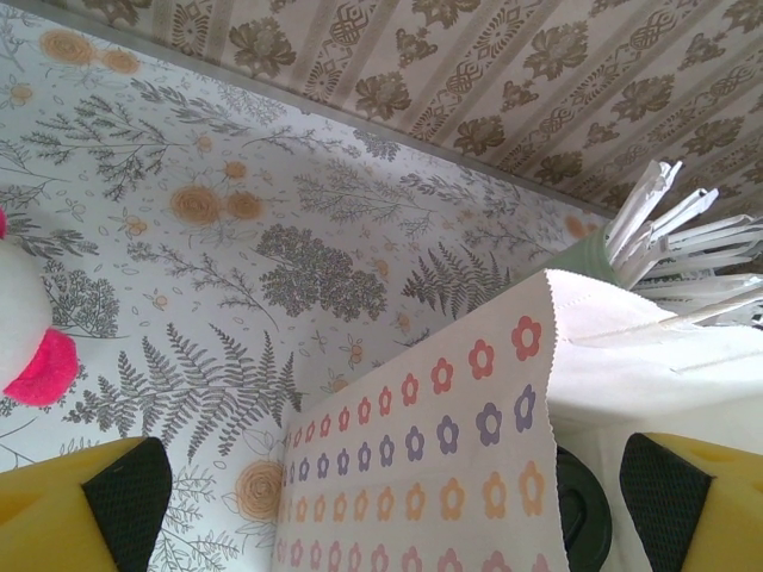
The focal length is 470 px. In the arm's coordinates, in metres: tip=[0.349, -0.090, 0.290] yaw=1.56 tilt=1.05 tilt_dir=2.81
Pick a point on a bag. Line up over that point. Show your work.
Bag: at (417, 464)
Spot straight below the gripper: (198, 521)
Gap right in the picture ≈ 0.055 m
Gap up in the picture ≈ 0.014 m
Picture right, in the arm's axes = (cos(yaw), sin(yaw)) = (cos(1.56), sin(1.56)) = (0.011, 1.000)
Picture up, in the arm's axes = (-sin(yaw), cos(yaw)) = (-1.000, 0.011)
Move = gap right · picture right + gap up · picture up = 0.055 · (0.011, 1.000) + 0.014 · (-1.000, 0.011) = (-0.013, 0.055) m
Target = tip + move = (0.349, -0.090) + (-0.013, 0.055) = (0.336, -0.035) m
Distance to move = √((-0.013)² + 0.055²) = 0.057 m
Lined up to begin with (within 0.02 m)? 0.057 ≥ 0.02, so no
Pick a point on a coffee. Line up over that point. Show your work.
Coffee: at (584, 513)
Spot straight below the gripper: (198, 521)
Gap right in the picture ≈ 0.218 m
Gap up in the picture ≈ 0.002 m
Picture right, in the arm's axes = (cos(yaw), sin(yaw)) = (cos(1.56), sin(1.56)) = (0.011, 1.000)
Picture up, in the arm's axes = (-sin(yaw), cos(yaw)) = (-1.000, 0.011)
Move = gap right · picture right + gap up · picture up = 0.218 · (0.011, 1.000) + 0.002 · (-1.000, 0.011) = (0.000, 0.218) m
Target = tip + move = (0.349, -0.090) + (0.000, 0.218) = (0.349, 0.128) m
Distance to move = √(0.000² + 0.218²) = 0.218 m
Lined up to begin with (within 0.02 m)? 0.218 ≥ 0.02, so no
